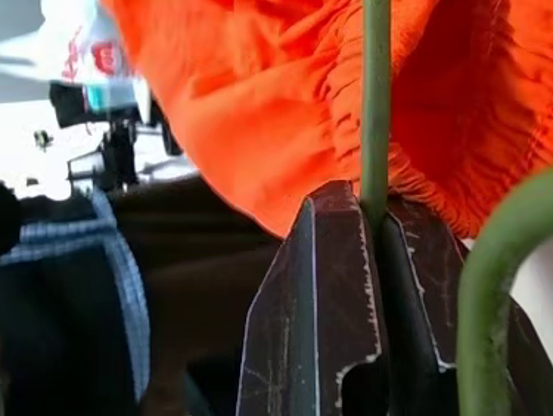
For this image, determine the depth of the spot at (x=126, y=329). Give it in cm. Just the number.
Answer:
65.3
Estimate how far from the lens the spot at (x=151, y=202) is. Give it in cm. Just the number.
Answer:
77.4
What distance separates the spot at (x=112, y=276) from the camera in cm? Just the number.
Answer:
67.1
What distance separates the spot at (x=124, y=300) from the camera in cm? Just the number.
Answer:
66.0
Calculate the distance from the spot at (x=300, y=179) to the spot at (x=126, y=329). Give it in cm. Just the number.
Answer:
57.4
